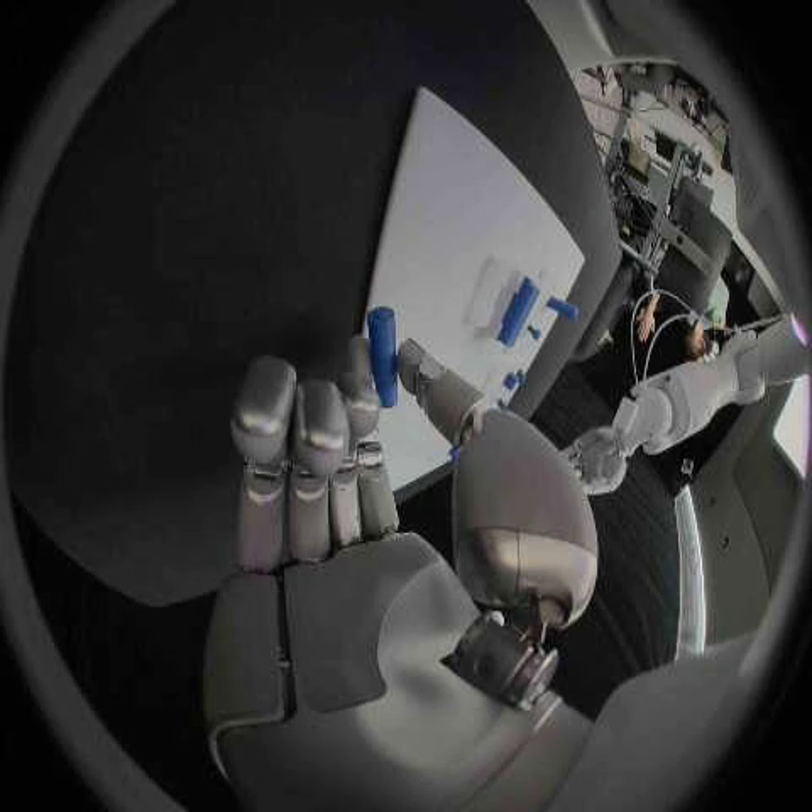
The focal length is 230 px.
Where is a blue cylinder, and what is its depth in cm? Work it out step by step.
Position in the image: (515, 320)
Edges: (503, 342), (532, 283)
Span in pixels = √((532 - 503)² + (342 - 283)²) = 66 px
True span ≈ 5.8 cm
Depth = focal length · true span / span in pixels = 230 · 5.8 / 66 = 20.2 cm
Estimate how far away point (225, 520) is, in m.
0.187
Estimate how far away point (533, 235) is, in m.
0.188
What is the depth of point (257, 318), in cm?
11.4
